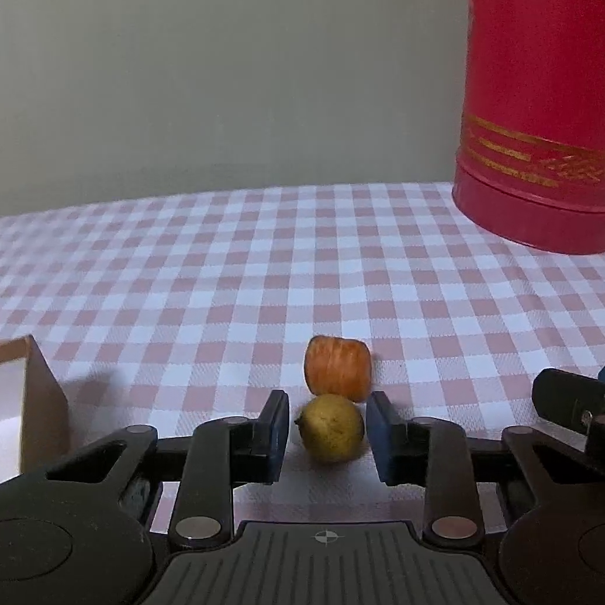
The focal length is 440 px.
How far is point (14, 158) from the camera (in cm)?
38.4
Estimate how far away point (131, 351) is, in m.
0.219
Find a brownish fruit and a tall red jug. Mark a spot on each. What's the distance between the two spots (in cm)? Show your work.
Brownish fruit: at (338, 366), depth ≈ 17.3 cm
Tall red jug: at (562, 70), depth ≈ 21.5 cm
Gap in the image plane ≈ 21.9 cm
Depth gap = 21.5 − 17.3 = 4.2 cm
Distance = √(gap in the image plane² + depth gap²) = √(21.9² + 4.2²) = 22.3 cm
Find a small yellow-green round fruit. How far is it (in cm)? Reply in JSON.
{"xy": [331, 429], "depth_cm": 13.9}
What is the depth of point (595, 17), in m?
0.184
